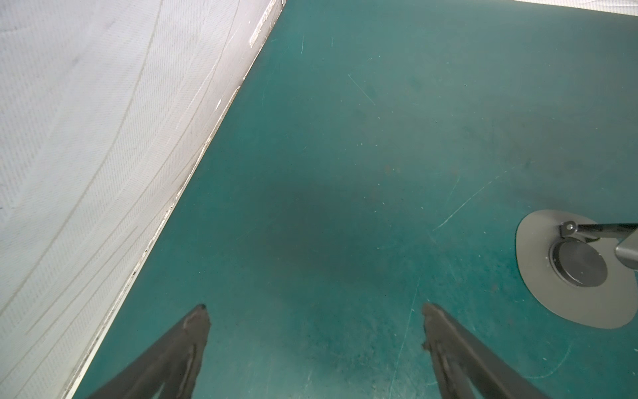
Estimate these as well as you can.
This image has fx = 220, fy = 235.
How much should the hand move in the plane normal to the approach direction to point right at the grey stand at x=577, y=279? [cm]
right 20.3 cm; down 4.4 cm
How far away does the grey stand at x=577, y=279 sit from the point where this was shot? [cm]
17.2 cm
